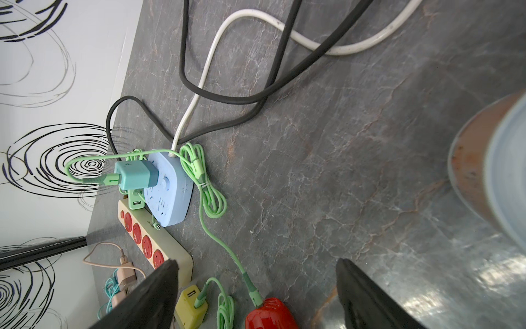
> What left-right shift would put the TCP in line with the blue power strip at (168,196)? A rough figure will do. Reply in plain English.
The left-right offset of the blue power strip at (168,196) with respect to the end effector is 13 centimetres left.
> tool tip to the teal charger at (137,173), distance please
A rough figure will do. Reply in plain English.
Distance from the claw tips to the teal charger at (137,173) is estimated at 24 centimetres.
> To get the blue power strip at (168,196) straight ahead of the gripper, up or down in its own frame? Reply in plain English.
For pointing at the blue power strip at (168,196), the required vertical shift in the tool frame is down.
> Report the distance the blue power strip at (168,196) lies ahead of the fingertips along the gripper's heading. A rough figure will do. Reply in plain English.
The fingertips would draw level with the blue power strip at (168,196) after a forward move of 16 centimetres.
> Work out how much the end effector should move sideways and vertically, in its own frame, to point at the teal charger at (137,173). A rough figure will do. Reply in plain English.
Aligning the claw with the teal charger at (137,173) in the gripper's frame takes 17 centimetres left and 4 centimetres down.
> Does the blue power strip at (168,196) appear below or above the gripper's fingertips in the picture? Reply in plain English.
In the picture, the blue power strip at (168,196) is above the gripper's fingertips.
